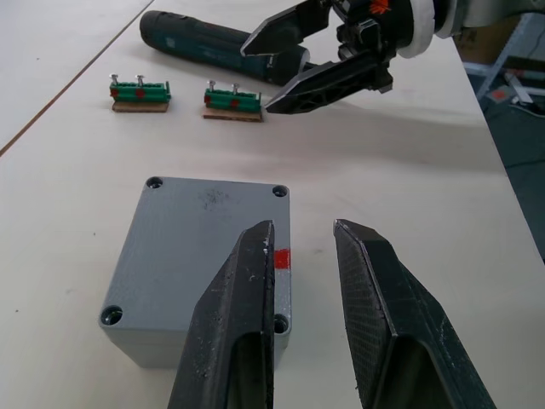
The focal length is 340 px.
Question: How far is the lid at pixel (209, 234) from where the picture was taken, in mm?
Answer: 146 mm.

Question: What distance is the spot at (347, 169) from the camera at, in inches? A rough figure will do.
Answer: 10 in.

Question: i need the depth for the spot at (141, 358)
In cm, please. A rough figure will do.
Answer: 14 cm.

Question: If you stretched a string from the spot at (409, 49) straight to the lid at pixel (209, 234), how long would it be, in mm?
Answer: 192 mm.

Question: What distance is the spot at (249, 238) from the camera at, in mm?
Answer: 82 mm.

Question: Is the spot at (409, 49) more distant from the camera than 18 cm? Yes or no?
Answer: Yes.

